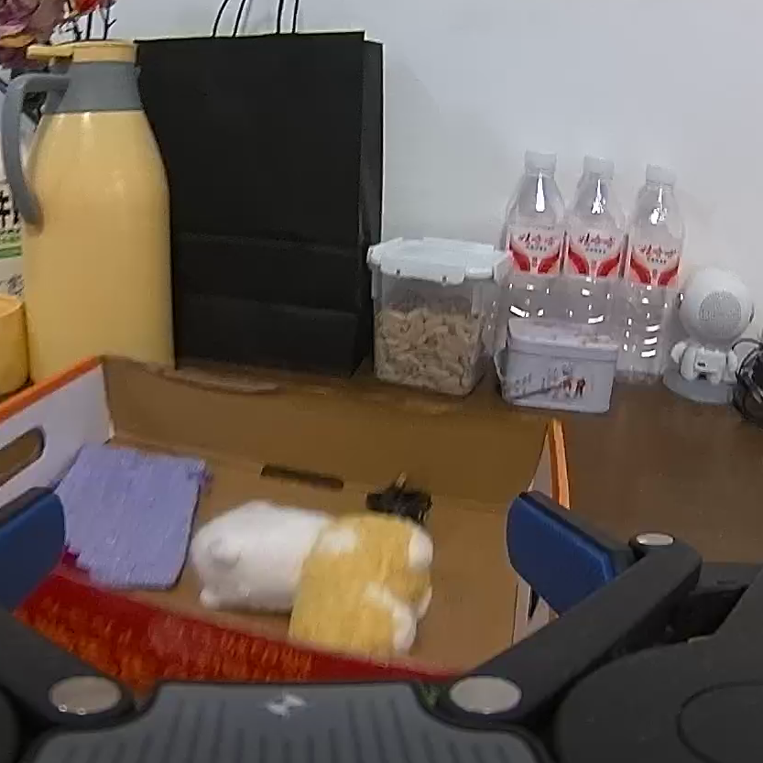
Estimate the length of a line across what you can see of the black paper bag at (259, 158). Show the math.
True size ≈ 32.1 cm
Edges: (259, 36), (259, 364)
Apparent size = 364 - 36 = 328 px
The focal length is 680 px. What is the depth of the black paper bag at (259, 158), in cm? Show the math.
Distance from the camera = focal length · true size / apparent size = 680 · 32.1 / 328 = 66.5 cm
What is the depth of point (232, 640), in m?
0.232
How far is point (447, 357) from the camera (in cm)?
60.3
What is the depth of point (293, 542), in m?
0.315
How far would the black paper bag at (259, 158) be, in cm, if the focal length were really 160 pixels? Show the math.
Distance from the camera = focal length · true size / apparent size = 160 · 32.1 / 328 = 15.7 cm
